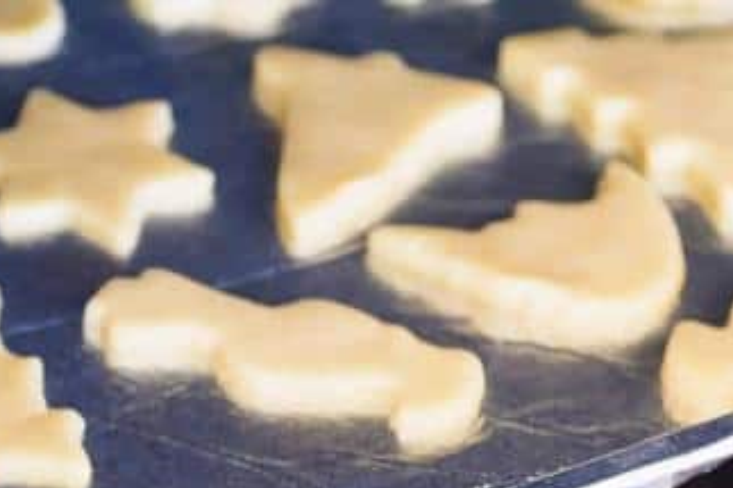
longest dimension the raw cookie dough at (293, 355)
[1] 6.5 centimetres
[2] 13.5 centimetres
1
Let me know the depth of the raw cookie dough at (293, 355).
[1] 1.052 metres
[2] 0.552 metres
2
